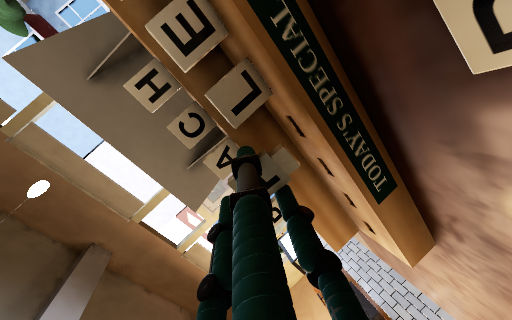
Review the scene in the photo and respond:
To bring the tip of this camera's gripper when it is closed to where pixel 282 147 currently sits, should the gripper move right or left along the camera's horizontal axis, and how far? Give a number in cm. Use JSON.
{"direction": "right", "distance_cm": 2.3}

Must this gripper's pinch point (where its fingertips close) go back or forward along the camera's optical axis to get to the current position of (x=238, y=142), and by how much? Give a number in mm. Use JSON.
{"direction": "forward", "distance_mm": 47}

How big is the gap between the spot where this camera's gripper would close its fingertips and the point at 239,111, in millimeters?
67

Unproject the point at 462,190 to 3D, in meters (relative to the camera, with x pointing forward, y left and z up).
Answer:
(0.144, -0.145, -0.021)

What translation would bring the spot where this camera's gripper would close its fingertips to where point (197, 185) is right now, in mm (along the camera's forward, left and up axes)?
(325, 140, -36)

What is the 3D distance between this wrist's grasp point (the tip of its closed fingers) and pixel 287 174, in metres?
0.032

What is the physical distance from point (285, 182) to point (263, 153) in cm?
3.4

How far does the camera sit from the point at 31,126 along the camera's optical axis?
2.870m

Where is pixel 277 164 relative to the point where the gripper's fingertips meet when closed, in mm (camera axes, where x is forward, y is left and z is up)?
(-2, -20, 23)

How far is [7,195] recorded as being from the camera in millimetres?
2998

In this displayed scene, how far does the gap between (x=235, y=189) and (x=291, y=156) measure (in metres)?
0.056

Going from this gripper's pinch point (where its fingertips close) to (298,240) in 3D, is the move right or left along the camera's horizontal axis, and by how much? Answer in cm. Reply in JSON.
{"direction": "right", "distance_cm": 2.9}

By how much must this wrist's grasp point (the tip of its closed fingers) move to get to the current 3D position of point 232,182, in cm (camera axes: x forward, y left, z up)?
(0.1, 1.8, 0.7)

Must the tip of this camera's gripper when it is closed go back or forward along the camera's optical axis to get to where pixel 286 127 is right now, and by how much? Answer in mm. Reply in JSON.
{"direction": "forward", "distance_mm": 43}

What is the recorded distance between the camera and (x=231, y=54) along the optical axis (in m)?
0.184

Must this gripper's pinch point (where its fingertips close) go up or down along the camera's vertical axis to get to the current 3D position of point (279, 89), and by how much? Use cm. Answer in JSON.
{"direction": "up", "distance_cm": 8.0}

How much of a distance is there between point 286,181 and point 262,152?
0.111 feet

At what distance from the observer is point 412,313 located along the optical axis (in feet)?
6.179

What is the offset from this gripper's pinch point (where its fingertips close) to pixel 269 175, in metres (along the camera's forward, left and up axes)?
(0.001, -0.013, 0.013)

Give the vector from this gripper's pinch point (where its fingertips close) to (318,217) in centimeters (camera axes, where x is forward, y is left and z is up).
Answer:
(10.7, -8.7, -5.2)
